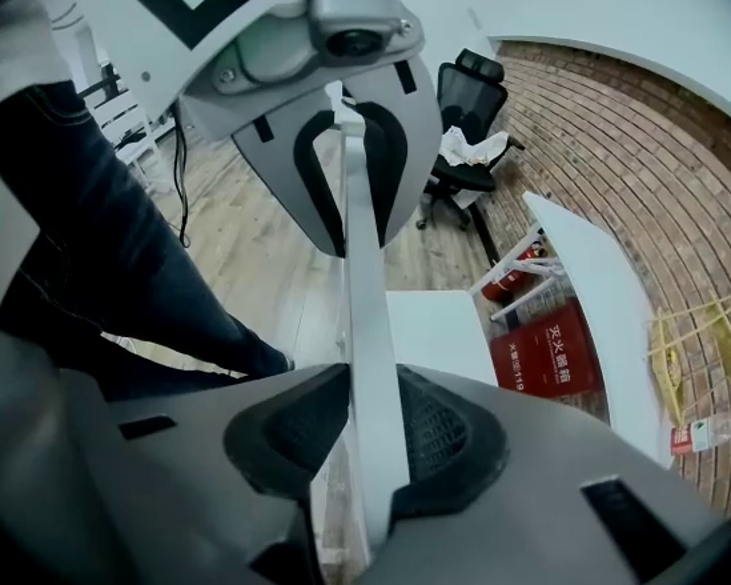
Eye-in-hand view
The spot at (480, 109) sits 90.4 cm from the camera.
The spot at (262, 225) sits 105.4 cm from the camera.
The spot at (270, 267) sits 95.6 cm from the camera.
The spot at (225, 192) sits 111.5 cm from the camera.
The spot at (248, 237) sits 100.1 cm from the camera.
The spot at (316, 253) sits 104.1 cm from the camera.
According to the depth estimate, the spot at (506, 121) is 97.2 cm from the camera.
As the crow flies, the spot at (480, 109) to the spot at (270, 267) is 163.3 cm.
